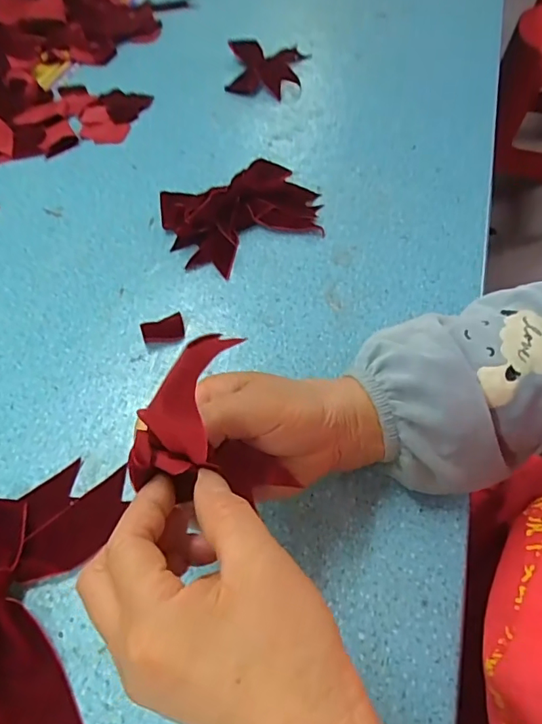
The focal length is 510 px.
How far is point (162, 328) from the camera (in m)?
0.413
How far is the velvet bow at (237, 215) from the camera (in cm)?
47.7
